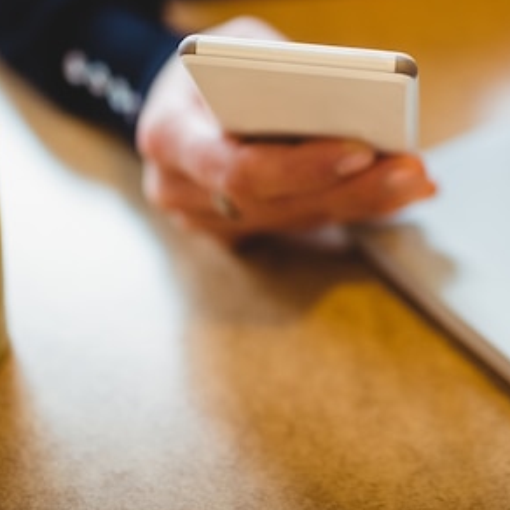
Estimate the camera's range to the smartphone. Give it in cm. 37.2
